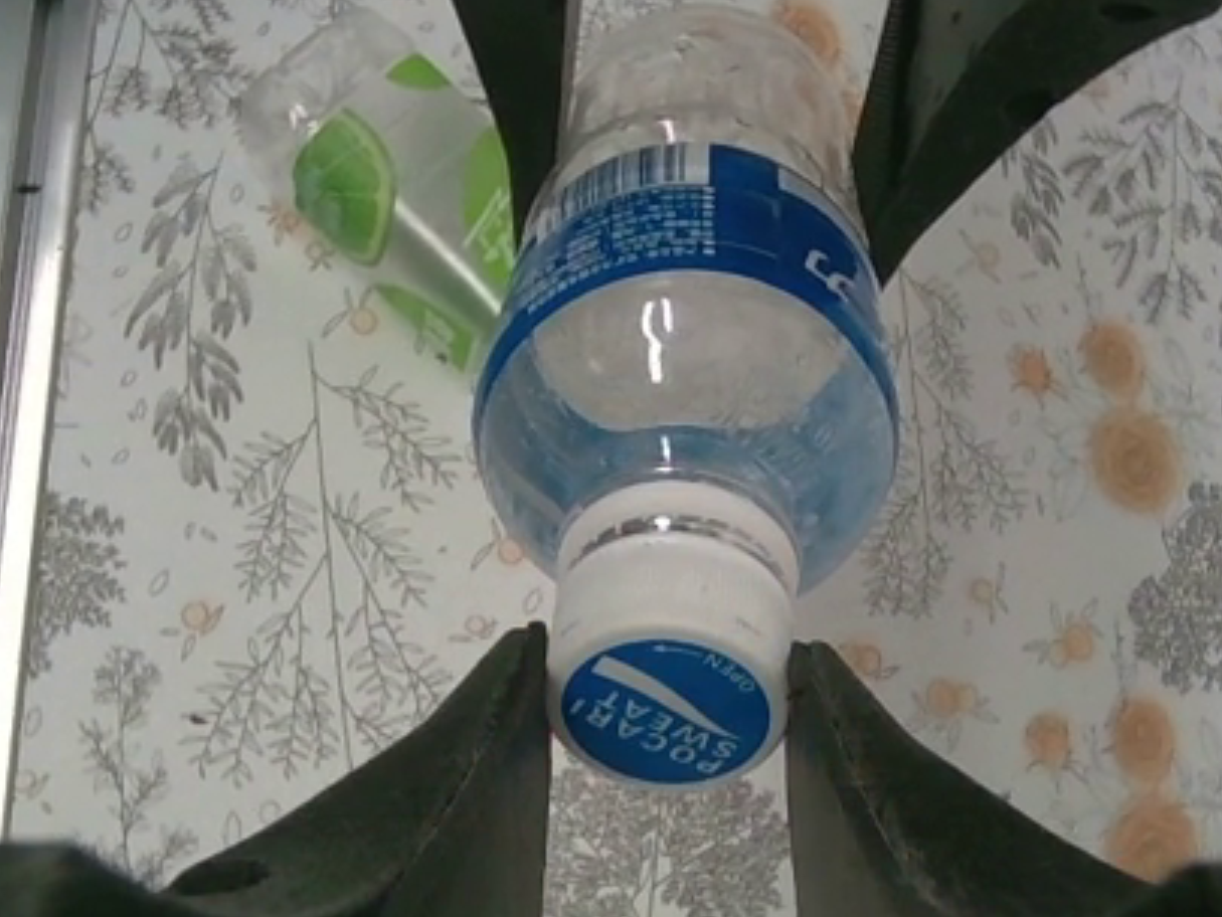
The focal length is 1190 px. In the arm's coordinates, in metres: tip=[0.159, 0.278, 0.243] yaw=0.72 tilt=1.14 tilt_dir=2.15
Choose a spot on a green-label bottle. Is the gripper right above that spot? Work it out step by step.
Green-label bottle: pixel (396, 203)
Spot straight below the gripper: (673, 666)
Offset right in the picture ~ -0.034 m
Offset up in the picture ~ 0.151 m
Picture right, in the arm's axes = (cos(yaw), sin(yaw)) = (cos(0.72), sin(0.72)) = (0.752, 0.659)
Picture up, in the arm's axes = (-sin(yaw), cos(yaw)) = (-0.659, 0.752)
Move = offset right * picture right + offset up * picture up = -0.034 * (0.752, 0.659) + 0.151 * (-0.659, 0.752) = (-0.125, 0.091) m
New position = tip + move = (0.159, 0.278) + (-0.125, 0.091) = (0.034, 0.369) m
Distance to move = sqrt((-0.125)**2 + 0.091**2) = 0.155 m
Lined up (within 0.02 m)? 0.155 >= 0.02, so no
